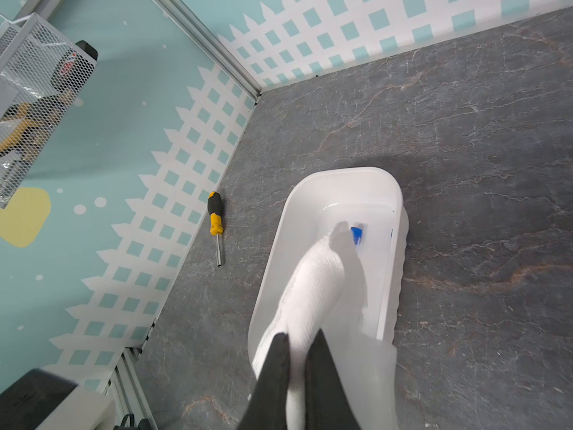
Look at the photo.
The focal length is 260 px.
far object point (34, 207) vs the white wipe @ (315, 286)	point (34, 207)
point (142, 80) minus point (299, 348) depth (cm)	51.1
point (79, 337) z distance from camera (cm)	58.8
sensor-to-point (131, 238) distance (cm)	62.7
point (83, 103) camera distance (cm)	52.9
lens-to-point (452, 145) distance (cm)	31.0
